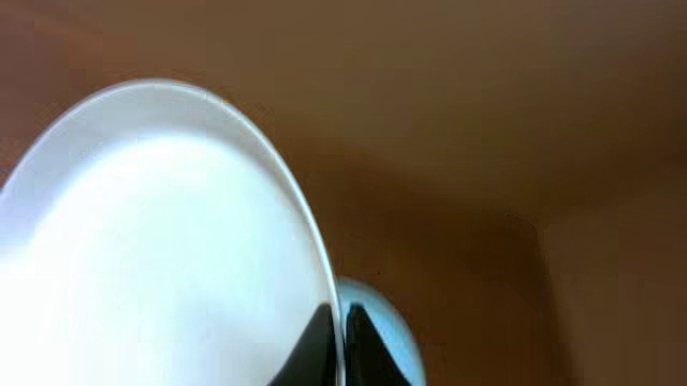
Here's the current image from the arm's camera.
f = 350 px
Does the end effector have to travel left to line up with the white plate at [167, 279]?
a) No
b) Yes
b
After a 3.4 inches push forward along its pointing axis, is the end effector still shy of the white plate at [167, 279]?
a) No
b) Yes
a
